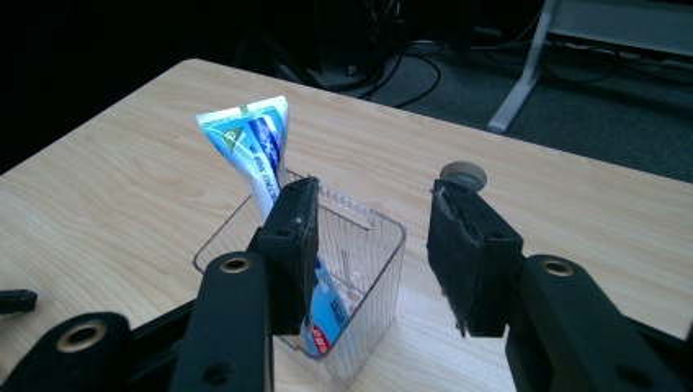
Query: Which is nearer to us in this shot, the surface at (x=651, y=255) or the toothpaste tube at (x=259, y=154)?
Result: toothpaste tube at (x=259, y=154)
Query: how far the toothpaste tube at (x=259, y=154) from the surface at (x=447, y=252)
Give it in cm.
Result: 15.6
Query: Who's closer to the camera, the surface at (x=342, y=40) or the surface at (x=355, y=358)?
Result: surface at (x=355, y=358)
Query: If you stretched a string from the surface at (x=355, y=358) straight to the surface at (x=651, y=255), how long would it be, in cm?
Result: 27.3
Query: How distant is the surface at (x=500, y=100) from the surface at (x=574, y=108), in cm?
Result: 27.8
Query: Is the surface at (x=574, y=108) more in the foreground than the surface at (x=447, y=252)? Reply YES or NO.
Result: NO
